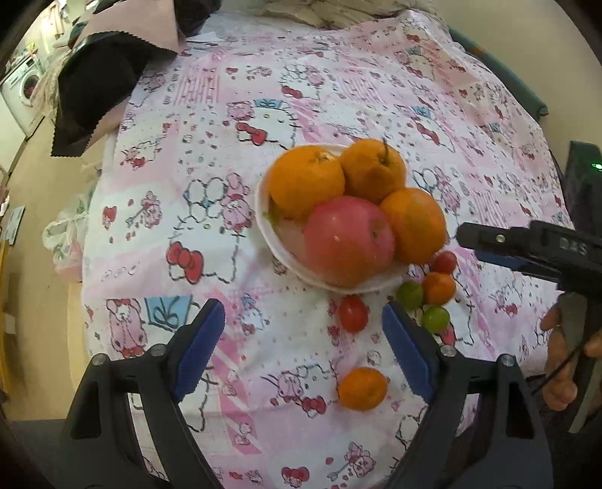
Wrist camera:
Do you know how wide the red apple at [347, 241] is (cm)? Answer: The red apple at [347, 241]: about 8.0 centimeters.
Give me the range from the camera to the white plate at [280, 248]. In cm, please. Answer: The depth is 22.6 centimeters.
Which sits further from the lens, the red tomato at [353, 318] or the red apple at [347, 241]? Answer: My answer is the red tomato.
